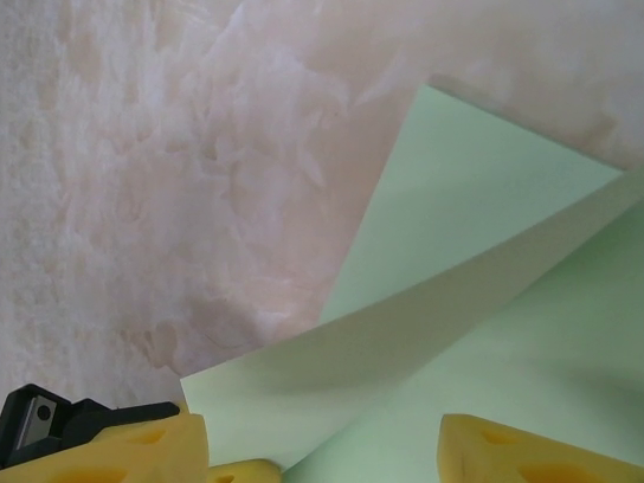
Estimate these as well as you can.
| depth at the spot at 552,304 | 4.2 in |
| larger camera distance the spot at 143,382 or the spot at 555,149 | the spot at 143,382 |
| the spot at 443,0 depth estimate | 5.1 in |
